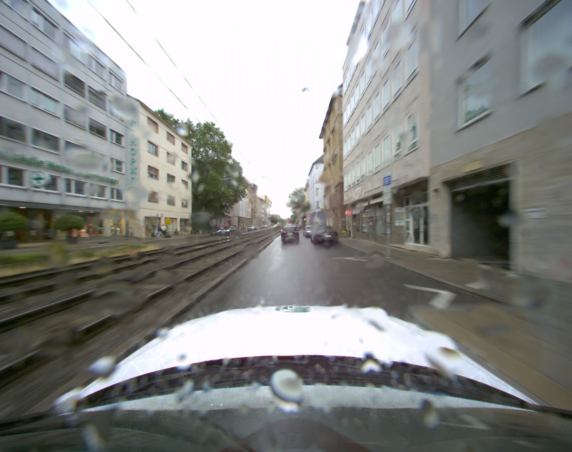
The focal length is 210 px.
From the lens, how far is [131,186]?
85.8 feet

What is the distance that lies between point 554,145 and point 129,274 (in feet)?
38.9

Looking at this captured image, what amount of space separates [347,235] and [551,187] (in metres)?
20.8

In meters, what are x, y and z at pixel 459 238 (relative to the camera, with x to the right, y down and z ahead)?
(7.22, 0.57, 9.12)

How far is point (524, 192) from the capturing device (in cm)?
558

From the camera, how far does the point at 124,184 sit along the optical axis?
25839mm

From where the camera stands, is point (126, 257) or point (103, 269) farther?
point (126, 257)

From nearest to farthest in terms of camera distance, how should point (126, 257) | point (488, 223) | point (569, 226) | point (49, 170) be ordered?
point (569, 226) → point (488, 223) → point (126, 257) → point (49, 170)

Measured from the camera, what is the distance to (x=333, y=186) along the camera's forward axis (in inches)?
1140

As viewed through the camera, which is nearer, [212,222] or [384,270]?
[384,270]

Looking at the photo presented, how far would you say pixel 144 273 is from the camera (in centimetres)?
696

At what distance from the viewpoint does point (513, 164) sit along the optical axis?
5.78m

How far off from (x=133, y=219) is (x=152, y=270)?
77.9ft

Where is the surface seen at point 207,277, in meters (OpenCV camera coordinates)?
(-2.47, 1.54, 6.37)

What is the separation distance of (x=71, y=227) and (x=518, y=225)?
27570 millimetres

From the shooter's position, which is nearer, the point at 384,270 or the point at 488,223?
the point at 384,270

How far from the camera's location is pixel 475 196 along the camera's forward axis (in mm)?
9103

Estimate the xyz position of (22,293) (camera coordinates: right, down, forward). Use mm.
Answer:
(-5930, 1500, 4747)

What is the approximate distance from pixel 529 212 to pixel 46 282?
1321 centimetres

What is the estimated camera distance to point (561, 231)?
4827 mm

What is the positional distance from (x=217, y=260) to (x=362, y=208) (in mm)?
13996

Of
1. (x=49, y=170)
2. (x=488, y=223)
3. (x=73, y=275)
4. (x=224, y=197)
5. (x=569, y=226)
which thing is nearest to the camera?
(x=569, y=226)

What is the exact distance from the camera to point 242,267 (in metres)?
8.01
